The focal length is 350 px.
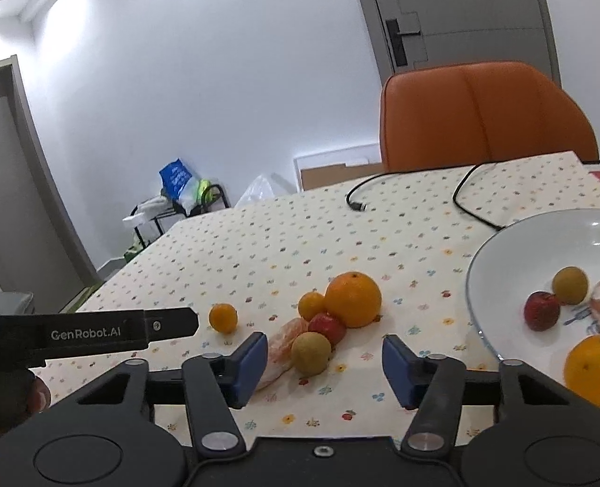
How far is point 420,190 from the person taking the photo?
44.0 cm

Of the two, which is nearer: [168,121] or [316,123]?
[316,123]

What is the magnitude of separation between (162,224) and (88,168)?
80.1 centimetres

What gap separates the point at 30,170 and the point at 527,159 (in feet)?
9.793

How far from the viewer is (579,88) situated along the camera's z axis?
1026 millimetres

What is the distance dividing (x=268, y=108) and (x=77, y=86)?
4.947ft

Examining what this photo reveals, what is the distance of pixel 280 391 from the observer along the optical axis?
0.701ft

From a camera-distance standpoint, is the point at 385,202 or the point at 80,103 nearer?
the point at 385,202

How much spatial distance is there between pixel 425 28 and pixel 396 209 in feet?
4.507

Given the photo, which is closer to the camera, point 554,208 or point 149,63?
point 554,208

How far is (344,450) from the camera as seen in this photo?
54mm

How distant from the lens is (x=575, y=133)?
1.675ft

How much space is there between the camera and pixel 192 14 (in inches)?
61.14

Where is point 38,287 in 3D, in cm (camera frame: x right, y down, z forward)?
(-196.8, 30.5, 207.9)

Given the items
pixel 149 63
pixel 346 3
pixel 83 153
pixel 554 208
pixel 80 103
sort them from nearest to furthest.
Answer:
1. pixel 554 208
2. pixel 346 3
3. pixel 149 63
4. pixel 80 103
5. pixel 83 153

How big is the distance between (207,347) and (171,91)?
192.9cm

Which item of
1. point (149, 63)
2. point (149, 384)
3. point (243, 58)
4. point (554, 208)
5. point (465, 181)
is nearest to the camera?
point (149, 384)

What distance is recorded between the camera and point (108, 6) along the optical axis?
1.616 metres

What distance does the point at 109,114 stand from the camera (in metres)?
1.993

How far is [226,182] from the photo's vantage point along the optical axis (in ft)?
6.528

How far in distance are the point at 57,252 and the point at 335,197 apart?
8.764ft

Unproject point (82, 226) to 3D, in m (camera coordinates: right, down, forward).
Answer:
(-1.780, -0.155, 2.477)

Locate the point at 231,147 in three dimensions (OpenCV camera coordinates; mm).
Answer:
(-381, -532, 1876)
